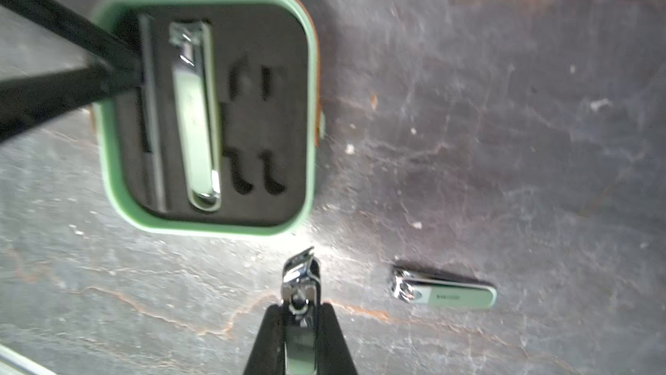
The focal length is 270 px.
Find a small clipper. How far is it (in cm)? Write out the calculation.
Location: (195, 103)
Edge pixels: (178, 118), (218, 114)
Size in the image = sqrt((218 - 178)^2 + (118 - 114)^2) = 40 px
Actual size: about 2.1 cm
Depth = focal length * actual size / size in the image = 270 * 2.1 / 40 = 14.2 cm
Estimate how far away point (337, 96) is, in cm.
13.6
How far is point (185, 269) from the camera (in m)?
0.17
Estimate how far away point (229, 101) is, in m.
0.14
